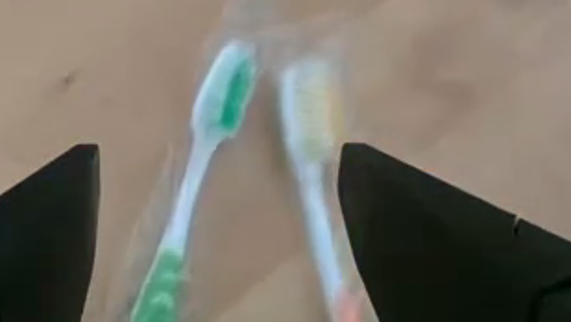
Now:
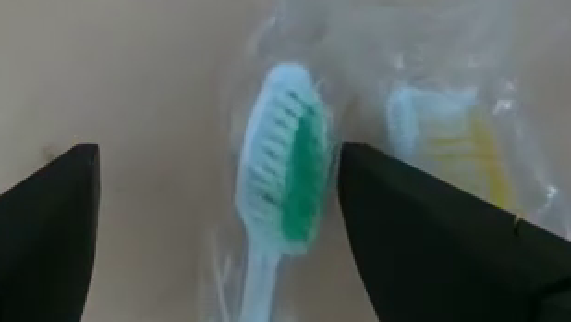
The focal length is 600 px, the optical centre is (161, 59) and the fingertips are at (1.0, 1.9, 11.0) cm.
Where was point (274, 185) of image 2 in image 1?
[213, 101]
